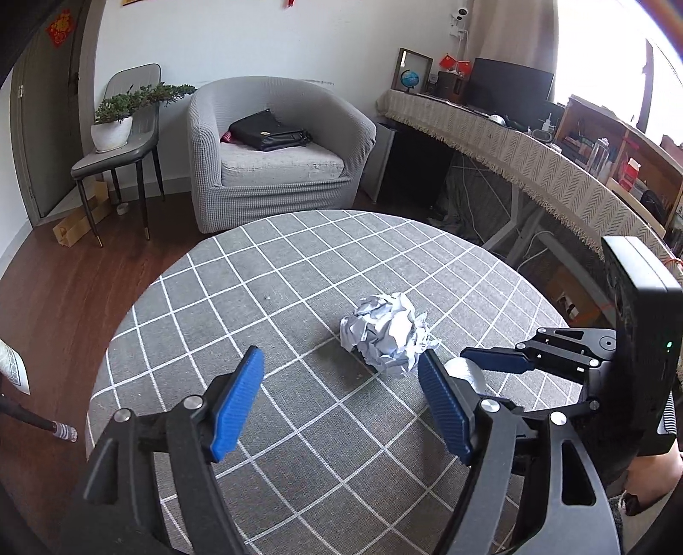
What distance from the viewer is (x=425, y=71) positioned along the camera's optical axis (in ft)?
3.833

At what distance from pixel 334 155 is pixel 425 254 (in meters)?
0.858

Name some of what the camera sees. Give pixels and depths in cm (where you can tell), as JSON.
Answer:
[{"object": "crumpled white paper ball", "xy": [391, 333], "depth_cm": 15.7}, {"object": "grey armchair", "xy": [272, 150], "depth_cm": 93.5}, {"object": "long cloth-covered desk", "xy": [534, 157], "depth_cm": 59.5}, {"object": "potted plant", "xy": [113, 123]}]

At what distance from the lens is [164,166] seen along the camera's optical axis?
1127mm

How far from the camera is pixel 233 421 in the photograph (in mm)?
75

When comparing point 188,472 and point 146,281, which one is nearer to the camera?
point 188,472

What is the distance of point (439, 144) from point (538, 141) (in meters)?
0.830

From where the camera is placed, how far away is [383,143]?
1.314 metres

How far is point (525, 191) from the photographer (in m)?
0.660

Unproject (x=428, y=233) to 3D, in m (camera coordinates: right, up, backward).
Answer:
(0.116, 0.064, -0.324)

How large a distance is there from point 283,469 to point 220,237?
0.708 feet

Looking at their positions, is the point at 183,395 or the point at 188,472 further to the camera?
the point at 183,395

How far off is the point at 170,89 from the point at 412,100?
46.76 inches

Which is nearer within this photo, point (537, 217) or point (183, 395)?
point (183, 395)

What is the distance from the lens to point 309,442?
13.0 cm

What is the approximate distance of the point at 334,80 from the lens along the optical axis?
1.139 meters

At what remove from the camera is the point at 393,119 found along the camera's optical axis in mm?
1266

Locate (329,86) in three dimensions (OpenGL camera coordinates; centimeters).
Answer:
(-5.3, 109.6, -116.0)
